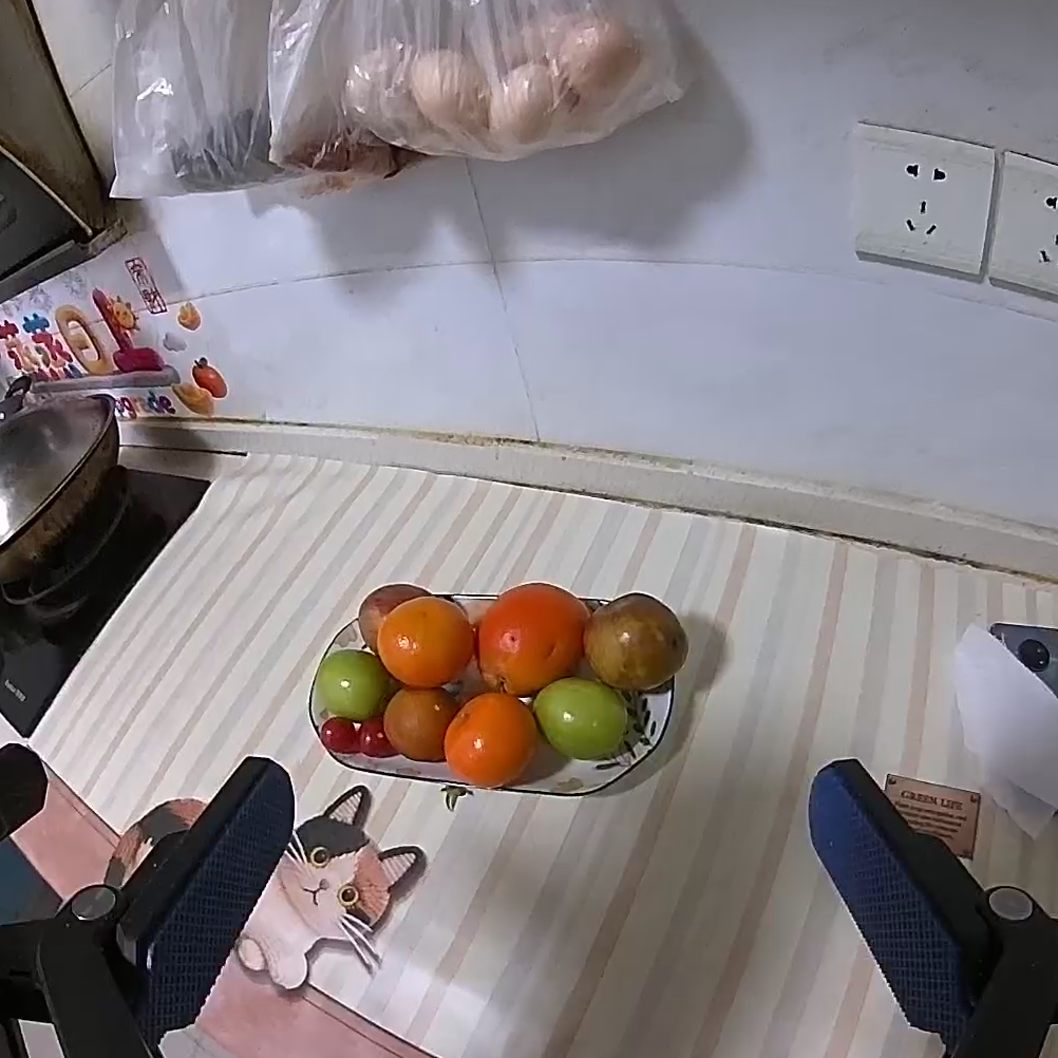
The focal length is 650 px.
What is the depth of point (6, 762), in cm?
11.3
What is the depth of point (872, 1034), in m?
0.281
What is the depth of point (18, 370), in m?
0.896
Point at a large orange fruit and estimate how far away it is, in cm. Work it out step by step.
Pixel: (532, 628)
Edges: (533, 584), (533, 694)
Apparent span = 694 - 584 = 110 px
Physical span ≈ 7.4 cm
Distance = focal length × physical span / apparent span = 650 × 7.4 / 110 = 43.7 cm
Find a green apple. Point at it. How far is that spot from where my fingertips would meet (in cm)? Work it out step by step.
Where the fingertips would meet: at (553, 762), depth ≈ 12.9 cm
Green apple: at (580, 714), depth ≈ 40.1 cm
Ahead = object depth - fingertip depth = 40.1 - 12.9 = 27.2 cm
Right of the fingertips ≈ 1.9 cm
Down from the fingertips ≈ 4.5 cm
Total distance = √(ahead² + right² + down²) = √(27.2² + 1.9² + 4.5²) = 27.6 cm
